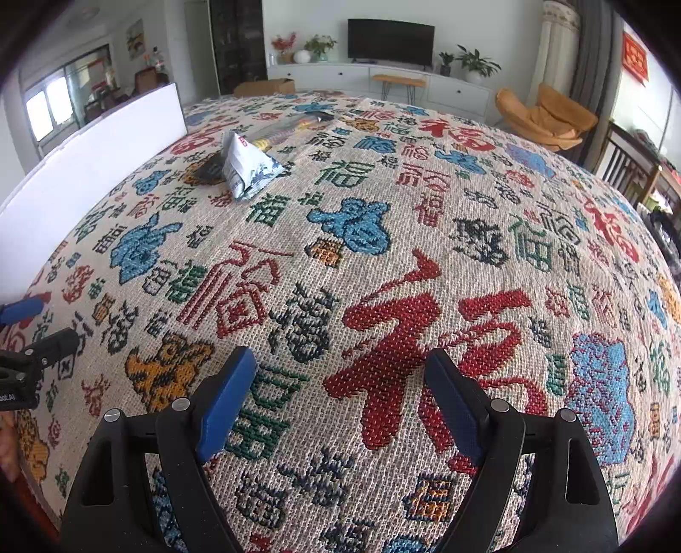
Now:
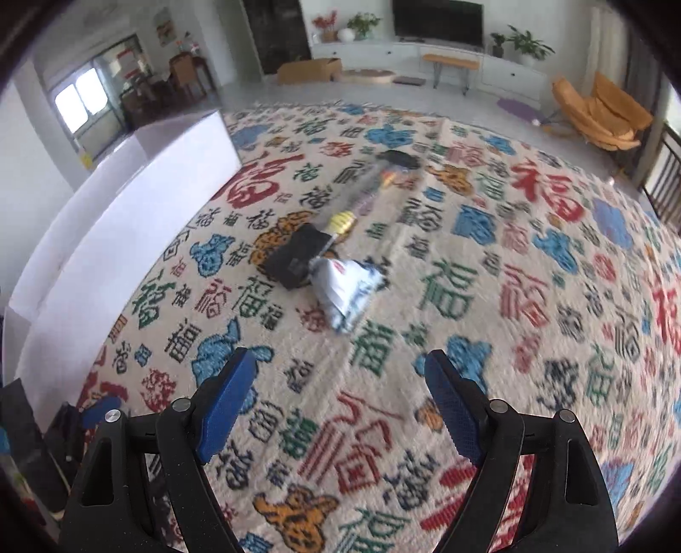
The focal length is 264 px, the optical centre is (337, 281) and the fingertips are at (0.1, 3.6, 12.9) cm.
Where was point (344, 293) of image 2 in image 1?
[244, 162]
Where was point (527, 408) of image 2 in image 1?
[444, 254]
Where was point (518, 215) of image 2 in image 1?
[421, 141]
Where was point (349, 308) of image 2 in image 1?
[251, 184]
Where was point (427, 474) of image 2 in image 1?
[325, 312]
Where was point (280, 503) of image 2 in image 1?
[151, 358]
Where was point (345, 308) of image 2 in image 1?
[246, 179]
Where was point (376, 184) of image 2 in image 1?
[293, 125]
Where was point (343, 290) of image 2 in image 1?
[245, 160]
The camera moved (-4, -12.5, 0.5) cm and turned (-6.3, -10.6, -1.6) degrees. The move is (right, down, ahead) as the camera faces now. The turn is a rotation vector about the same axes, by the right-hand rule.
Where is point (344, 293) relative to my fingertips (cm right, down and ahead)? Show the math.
Same point in image 1: (244, 162)
Lens distortion: too large to triangulate
Depth ≈ 18.1 cm
Right of the camera = (x − centre x) × depth ÷ focal length = (344 − 337) × 18.1 ÷ 264 = 0.5 cm
Down from the camera = (y − centre y) × depth ÷ focal length = (293 − 281) × 18.1 ÷ 264 = 0.8 cm
Offset = (right, down, depth) − fingertips = (0.5, 0.8, 18.1) − (0.1, 3.6, 12.9) = (0.4, -2.8, 5.2) cm
Between the fingers? no
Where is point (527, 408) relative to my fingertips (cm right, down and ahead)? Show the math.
Same point in image 1: (444, 254)
Lens distortion: too large to triangulate
Depth ≈ 13.8 cm
Right of the camera ≈ 13.9 cm
Down from the camera ≈ 9.2 cm
Offset = (right, down, depth) − fingertips = (13.9, 9.2, 13.8) − (0.1, 3.6, 12.9) = (13.8, 5.6, 0.9) cm
Between the fingers? no
